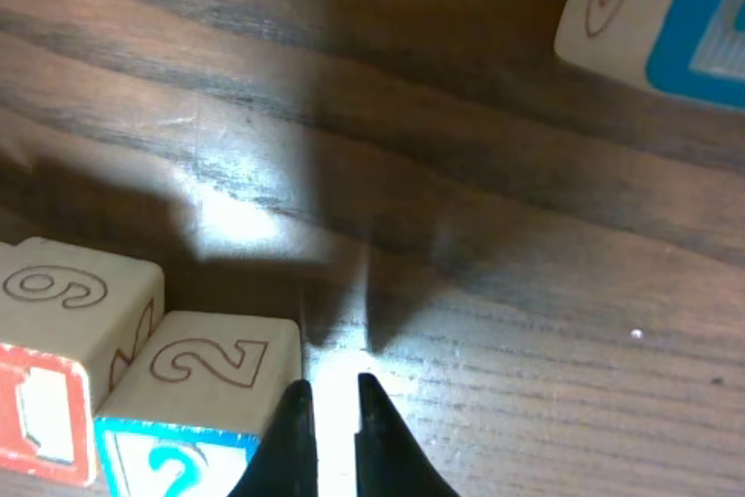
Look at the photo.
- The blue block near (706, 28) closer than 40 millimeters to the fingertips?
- No.
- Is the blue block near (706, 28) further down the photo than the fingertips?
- No.
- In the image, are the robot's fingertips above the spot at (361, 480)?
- Yes.
